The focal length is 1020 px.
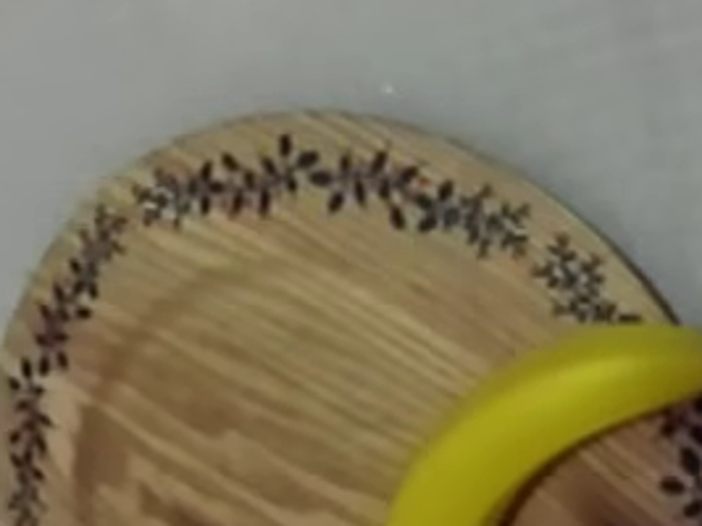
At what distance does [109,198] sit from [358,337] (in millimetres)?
121

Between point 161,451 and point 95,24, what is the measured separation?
0.177 m

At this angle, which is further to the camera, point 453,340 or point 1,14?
point 1,14

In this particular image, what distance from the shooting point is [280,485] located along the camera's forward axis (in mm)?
377

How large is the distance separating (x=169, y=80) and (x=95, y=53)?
4.2 cm

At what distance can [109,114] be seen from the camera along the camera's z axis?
1.347 ft

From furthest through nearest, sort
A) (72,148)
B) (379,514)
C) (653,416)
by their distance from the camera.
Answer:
(72,148) → (379,514) → (653,416)

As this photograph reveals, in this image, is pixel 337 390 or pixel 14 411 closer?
pixel 337 390

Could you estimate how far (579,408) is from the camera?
0.969 ft

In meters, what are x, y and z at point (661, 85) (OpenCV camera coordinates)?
(0.098, -0.057, 0.311)

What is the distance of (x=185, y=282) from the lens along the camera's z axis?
0.390 m

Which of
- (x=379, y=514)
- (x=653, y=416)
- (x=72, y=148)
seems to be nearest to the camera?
(x=653, y=416)

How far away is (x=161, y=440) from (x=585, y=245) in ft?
0.628

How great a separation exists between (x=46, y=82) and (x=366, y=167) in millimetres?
165

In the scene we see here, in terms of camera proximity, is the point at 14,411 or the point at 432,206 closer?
the point at 432,206

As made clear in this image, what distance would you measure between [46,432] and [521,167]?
23.5 centimetres

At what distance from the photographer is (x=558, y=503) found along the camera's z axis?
1.065ft

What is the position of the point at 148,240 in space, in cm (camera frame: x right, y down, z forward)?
(-8.0, -0.9, 39.5)

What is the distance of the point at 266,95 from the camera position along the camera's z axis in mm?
376

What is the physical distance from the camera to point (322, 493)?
36.9 cm

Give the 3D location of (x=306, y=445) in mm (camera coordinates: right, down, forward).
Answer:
(-17, 67, 371)

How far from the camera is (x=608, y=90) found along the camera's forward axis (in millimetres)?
319

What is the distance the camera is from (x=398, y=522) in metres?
0.326
